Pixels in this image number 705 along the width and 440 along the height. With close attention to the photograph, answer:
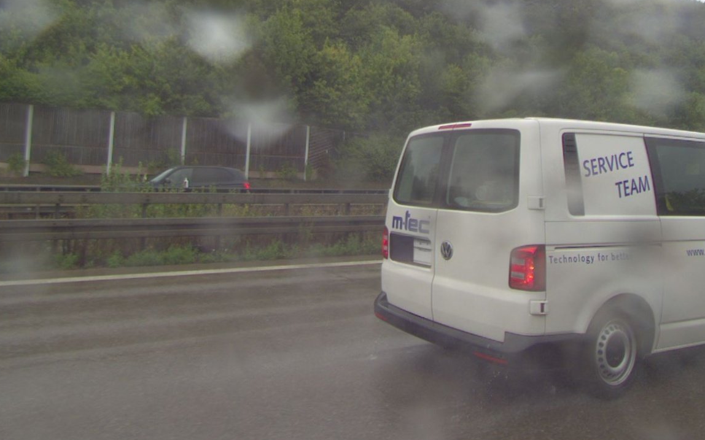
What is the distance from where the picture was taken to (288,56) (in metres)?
38.1

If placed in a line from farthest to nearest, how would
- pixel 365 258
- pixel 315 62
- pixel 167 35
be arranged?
pixel 315 62 > pixel 167 35 > pixel 365 258

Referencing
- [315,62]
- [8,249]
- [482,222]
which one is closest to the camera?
[482,222]

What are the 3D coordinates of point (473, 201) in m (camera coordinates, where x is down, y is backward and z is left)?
(-0.10, -3.57, -0.71)

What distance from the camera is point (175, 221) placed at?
10.3 m

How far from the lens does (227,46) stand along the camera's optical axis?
118ft

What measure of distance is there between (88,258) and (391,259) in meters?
7.58

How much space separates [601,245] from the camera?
4098 millimetres

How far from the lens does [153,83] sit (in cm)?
3454

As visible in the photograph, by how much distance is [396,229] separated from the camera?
332 cm

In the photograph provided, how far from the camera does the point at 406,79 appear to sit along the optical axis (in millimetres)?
44308

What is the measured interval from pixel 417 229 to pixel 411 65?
4340cm

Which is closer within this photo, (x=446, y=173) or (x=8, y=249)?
(x=446, y=173)

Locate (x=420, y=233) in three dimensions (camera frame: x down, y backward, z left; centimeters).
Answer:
(7, -337, -37)

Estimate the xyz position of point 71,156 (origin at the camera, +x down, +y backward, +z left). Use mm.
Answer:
(-3237, -32050, 14992)

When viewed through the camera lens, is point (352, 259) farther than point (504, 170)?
No

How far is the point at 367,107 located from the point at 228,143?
12878mm

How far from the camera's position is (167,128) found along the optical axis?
3452cm

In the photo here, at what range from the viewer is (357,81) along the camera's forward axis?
43.6 metres

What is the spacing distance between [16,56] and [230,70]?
529 inches

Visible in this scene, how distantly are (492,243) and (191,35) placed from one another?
1418 inches

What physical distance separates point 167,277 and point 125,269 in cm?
123

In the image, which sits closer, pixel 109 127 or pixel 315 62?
pixel 109 127
